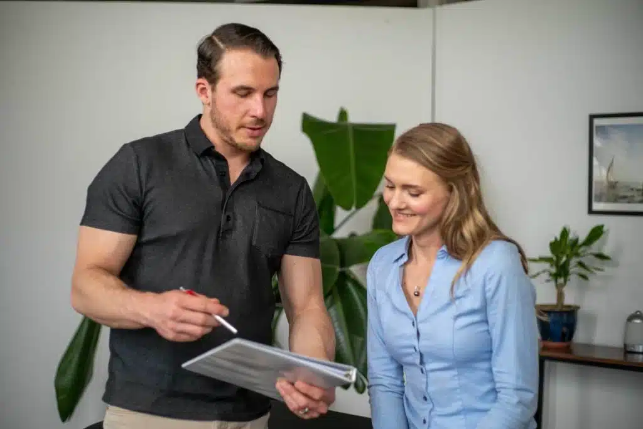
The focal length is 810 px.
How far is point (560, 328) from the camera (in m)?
4.121
